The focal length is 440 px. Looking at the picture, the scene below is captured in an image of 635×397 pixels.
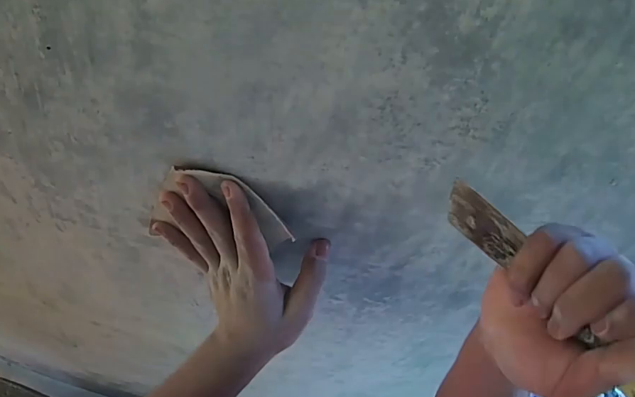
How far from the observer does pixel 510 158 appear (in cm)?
25.6

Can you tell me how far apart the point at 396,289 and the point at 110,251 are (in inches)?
10.87

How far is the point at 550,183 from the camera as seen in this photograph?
271 millimetres

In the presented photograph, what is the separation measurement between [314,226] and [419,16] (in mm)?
182

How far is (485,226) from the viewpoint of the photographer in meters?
0.222

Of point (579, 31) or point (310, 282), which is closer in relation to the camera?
point (579, 31)

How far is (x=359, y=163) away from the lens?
0.875 feet

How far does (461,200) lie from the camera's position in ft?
0.759

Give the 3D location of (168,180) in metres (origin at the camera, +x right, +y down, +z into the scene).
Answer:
(-0.104, -0.012, 0.291)

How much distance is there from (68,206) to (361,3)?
290mm

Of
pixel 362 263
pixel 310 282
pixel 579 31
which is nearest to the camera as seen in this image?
pixel 579 31

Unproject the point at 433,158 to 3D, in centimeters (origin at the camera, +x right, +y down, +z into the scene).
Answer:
(7.1, -2.4, 25.9)

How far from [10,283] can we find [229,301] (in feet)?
1.364

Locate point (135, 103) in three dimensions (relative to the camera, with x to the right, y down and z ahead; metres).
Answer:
(-0.107, -0.055, 0.238)

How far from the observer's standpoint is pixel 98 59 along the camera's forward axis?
21.2 centimetres

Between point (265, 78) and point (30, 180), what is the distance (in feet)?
0.762

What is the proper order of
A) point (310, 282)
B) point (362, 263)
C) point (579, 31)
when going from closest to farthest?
point (579, 31), point (310, 282), point (362, 263)

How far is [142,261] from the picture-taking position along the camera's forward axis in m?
0.397

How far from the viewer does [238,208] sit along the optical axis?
0.951 feet

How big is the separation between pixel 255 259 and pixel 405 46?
0.600 ft

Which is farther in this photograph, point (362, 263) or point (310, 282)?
point (362, 263)

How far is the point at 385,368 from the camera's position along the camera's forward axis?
61.6cm
